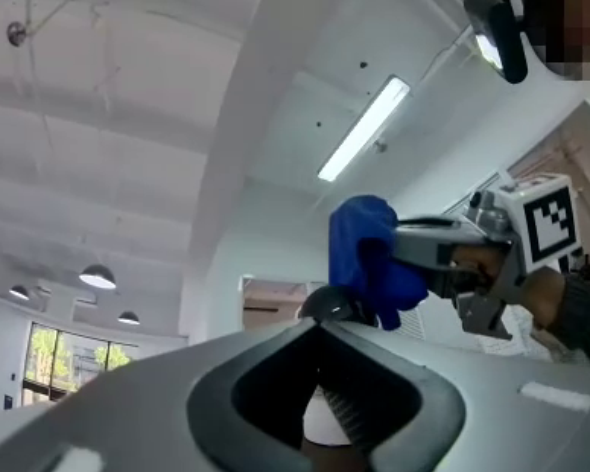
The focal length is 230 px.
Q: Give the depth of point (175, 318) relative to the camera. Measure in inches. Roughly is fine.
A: 225 in
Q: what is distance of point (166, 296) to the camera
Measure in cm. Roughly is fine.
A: 528 cm
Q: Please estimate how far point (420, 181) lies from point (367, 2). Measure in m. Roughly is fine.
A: 1.93 m
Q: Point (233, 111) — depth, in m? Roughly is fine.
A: 0.82 m
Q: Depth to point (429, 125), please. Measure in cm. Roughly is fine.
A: 221 cm
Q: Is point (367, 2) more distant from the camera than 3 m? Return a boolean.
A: false
